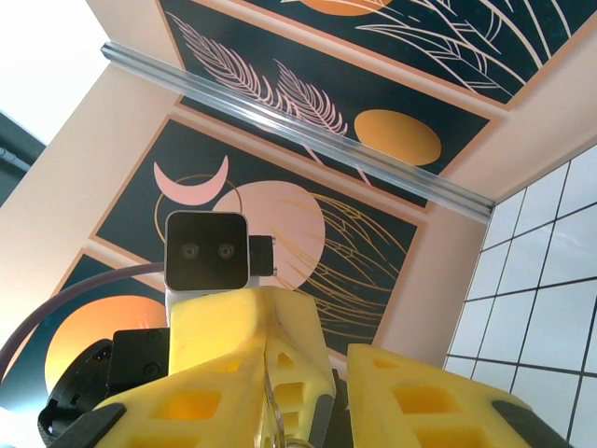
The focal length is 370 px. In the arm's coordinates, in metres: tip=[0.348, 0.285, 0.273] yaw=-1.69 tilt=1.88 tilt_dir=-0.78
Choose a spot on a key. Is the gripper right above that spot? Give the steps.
Key: at (270, 403)
Spot straight below the gripper: (306, 363)
Offset right in the picture ≈ -0.014 m
Offset up in the picture ≈ 0.009 m (measured parallel to the ground, though from here the point appears below the landing spot)
Picture right, in the arm's axes = (cos(yaw), sin(yaw)) = (cos(-1.69), sin(-1.69)) = (-0.119, -0.993)
Picture up, in the arm's axes = (-sin(yaw), cos(yaw)) = (0.993, -0.119)
Move = offset right × picture right + offset up × picture up = -0.014 × (-0.119, -0.993) + 0.009 × (0.993, -0.119) = (0.011, 0.013) m
Target = tip + move = (0.348, 0.285) + (0.011, 0.013) = (0.359, 0.298) m
Length of the move = √(0.011² + 0.013²) = 0.017 m
Lined up (within 0.02 m)? 0.017 < 0.02, so yes
